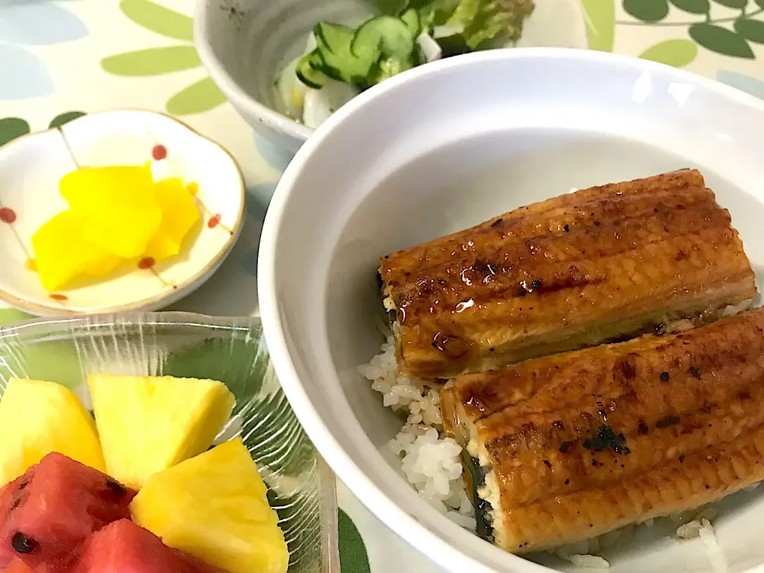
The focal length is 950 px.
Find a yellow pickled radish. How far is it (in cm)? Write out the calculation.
Position in the image: (114, 206)
Edge pixels: (72, 171), (150, 238)
Apparent size = √((150 - 72)² + (238 - 171)²) = 103 px
Actual size ≈ 3.4 cm
Depth = focal length · actual size / apparent size = 950 · 3.4 / 103 = 31.4 cm
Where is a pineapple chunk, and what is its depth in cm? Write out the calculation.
Position in the image: (156, 422)
Edge pixels: (99, 433), (232, 404)
Apparent size = √((232 - 99)² + (433 - 404)²) = 136 px
Actual size ≈ 3.9 cm
Depth = focal length · actual size / apparent size = 950 · 3.9 / 136 = 27.2 cm
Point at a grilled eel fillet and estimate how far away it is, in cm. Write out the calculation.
Position in the image: (564, 274)
Edge pixels: (395, 319), (736, 233)
Apparent size = √((736 - 395)² + (319 - 233)²) = 352 px
Actual size ≈ 10.0 cm
Depth = focal length · actual size / apparent size = 950 · 10.0 / 352 = 27.0 cm
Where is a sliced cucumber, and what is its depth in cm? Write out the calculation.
Position in the image: (383, 40)
Edge pixels: (350, 43), (414, 37)
Apparent size = √((414 - 350)² + (43 - 37)²) = 64 px
Actual size ≈ 2.3 cm
Depth = focal length · actual size / apparent size = 950 · 2.3 / 64 = 34.1 cm
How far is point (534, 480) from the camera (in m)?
0.238
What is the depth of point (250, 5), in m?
0.360
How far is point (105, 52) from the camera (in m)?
0.386
